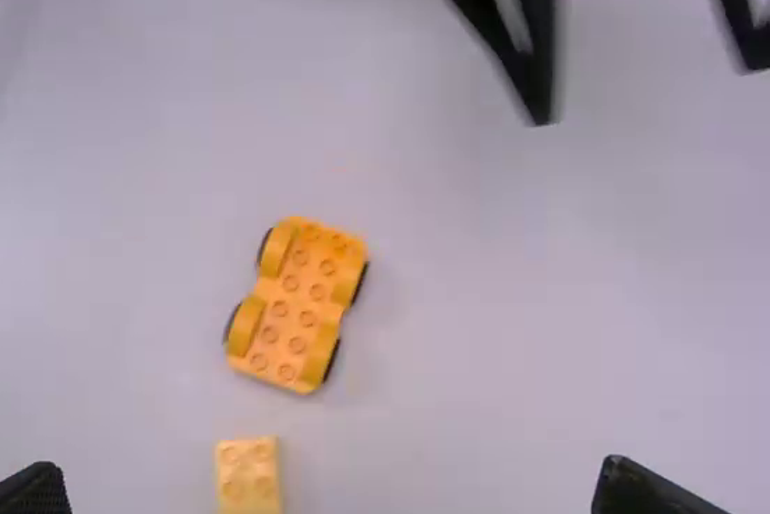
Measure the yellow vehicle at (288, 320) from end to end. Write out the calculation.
Physical size ≈ 9.2 cm
Opposite edges: (267, 380), (323, 226)
Size in pixels = √((323 − 267)² + (380 − 226)²) = 164 px
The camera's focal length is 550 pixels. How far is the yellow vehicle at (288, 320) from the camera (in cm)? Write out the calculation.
Distance from the camera = focal length × physical size / size in pixels = 550 × 9.2 / 164 = 30.9 cm
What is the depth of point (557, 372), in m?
0.321
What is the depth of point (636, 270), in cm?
34.3
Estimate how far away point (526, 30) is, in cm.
18.7
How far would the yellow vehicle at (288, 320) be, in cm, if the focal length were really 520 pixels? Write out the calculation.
Distance from the camera = focal length × physical size / size in pixels = 520 × 9.2 / 164 = 29.2 cm
